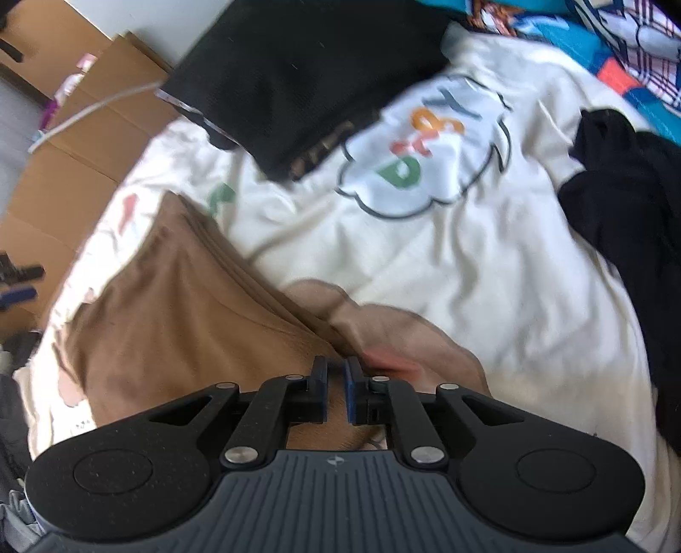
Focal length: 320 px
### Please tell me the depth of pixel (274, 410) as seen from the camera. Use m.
About 0.073 m.

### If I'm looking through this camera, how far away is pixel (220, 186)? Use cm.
About 29.8 cm.

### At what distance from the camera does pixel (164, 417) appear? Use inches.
About 2.7 in.

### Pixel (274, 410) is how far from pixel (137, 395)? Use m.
About 0.238 m.

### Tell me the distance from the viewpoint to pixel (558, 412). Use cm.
About 13.3 cm.

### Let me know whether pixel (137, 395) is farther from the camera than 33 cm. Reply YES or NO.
NO.

